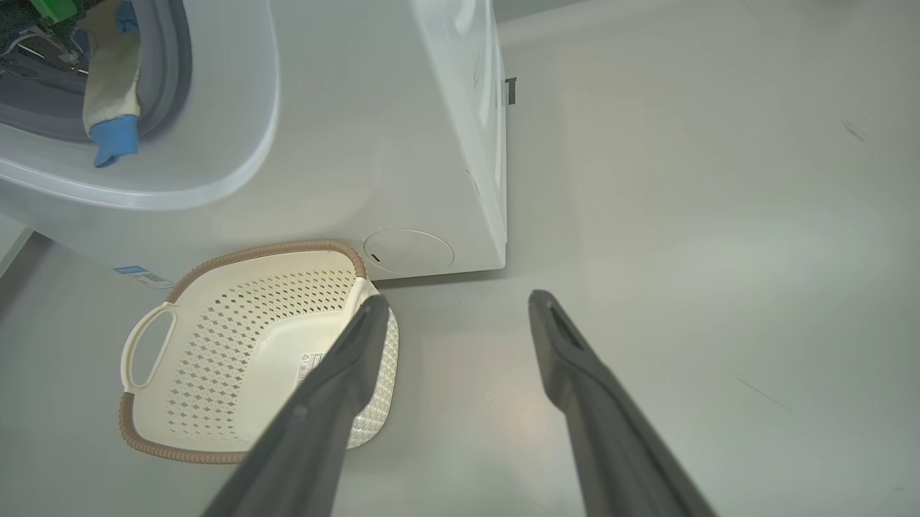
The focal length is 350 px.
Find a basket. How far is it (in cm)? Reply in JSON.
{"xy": [263, 306], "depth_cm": 52.3}
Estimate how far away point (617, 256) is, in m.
0.443
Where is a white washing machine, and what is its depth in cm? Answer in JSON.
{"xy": [320, 124], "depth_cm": 27.0}
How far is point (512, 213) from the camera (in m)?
0.521
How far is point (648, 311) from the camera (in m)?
0.398
